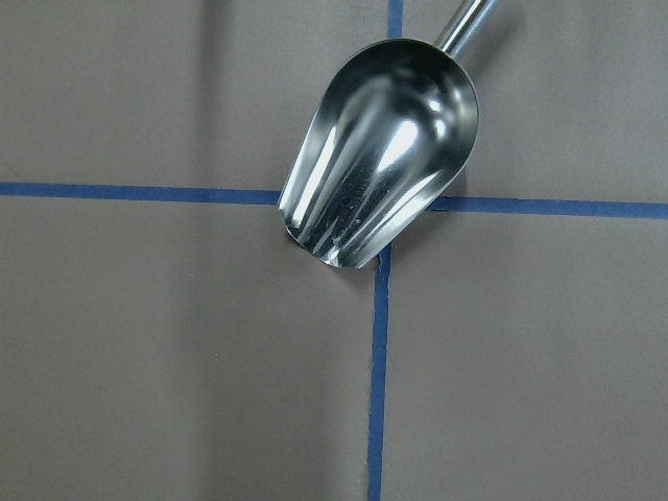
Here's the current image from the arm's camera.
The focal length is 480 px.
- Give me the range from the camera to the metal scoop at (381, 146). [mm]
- ~311 millimetres
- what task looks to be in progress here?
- not clear, nothing is being handled
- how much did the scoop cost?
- can't tell from a photo
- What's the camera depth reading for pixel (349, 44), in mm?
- ~339 millimetres
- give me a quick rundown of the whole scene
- A shiny metal scoop lies on a plain grey surface, with its handle running out of the top of the frame. Blue lines cross on the surface, and the scoop covers the point where they meet. Nothing else is sitting on the surface in view.
